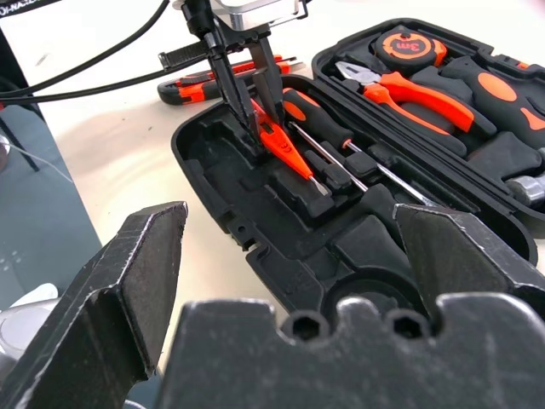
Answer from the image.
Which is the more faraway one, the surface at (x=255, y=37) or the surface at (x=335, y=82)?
The surface at (x=335, y=82).
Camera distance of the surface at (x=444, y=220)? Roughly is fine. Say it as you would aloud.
Seventy-six millimetres.
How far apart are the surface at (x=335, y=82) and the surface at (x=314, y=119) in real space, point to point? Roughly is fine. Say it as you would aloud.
Forty-six millimetres.
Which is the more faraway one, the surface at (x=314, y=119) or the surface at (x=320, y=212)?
The surface at (x=314, y=119).
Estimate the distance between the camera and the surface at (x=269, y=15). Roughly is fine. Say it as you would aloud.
Two hundred eleven millimetres.
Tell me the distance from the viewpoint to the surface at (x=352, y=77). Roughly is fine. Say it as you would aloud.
Three hundred six millimetres.
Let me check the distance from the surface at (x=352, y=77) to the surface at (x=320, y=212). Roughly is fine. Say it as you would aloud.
One hundred forty-nine millimetres.
